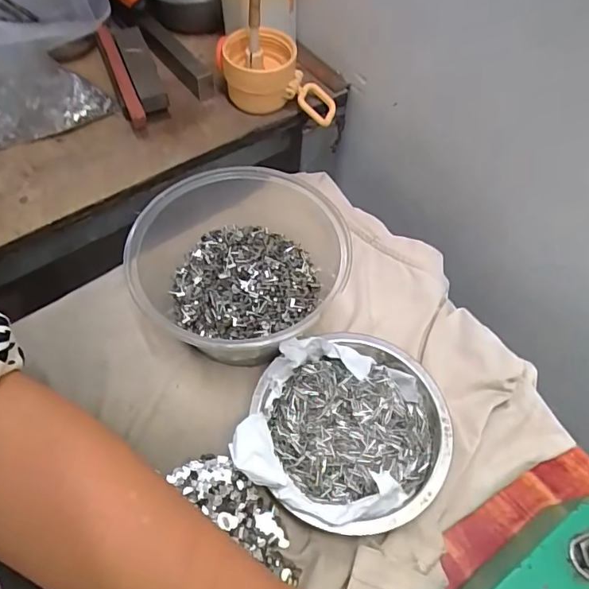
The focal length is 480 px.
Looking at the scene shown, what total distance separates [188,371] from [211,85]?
268 mm

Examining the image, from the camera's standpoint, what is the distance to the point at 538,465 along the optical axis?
1.041 feet

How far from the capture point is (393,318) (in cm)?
36.8

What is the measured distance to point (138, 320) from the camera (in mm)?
350

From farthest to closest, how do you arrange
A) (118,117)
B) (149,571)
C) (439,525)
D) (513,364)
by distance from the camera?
(118,117) → (513,364) → (439,525) → (149,571)

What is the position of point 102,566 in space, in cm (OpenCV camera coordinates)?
(-8.1, 11.5, 20.0)

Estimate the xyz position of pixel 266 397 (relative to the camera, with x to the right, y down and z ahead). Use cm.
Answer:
(-1.9, 6.8, 31.7)

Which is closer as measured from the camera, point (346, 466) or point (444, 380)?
point (346, 466)

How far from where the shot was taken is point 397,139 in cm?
44.4

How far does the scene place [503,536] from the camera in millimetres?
299

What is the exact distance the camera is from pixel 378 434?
314 mm

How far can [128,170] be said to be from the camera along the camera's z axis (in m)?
0.395

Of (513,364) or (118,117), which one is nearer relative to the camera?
(513,364)

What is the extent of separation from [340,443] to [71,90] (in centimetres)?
36.8

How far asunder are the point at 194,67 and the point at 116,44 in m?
0.078

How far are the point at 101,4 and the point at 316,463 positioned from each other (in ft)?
1.135

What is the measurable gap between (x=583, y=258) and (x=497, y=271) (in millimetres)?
71

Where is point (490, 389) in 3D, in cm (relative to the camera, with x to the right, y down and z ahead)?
(13.2, 6.4, 32.7)

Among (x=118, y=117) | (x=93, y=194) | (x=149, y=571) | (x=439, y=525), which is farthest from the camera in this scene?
(x=118, y=117)

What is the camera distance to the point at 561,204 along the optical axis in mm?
359

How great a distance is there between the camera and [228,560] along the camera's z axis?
19.7 centimetres

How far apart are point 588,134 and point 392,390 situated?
20.8 centimetres

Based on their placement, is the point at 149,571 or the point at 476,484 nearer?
the point at 149,571
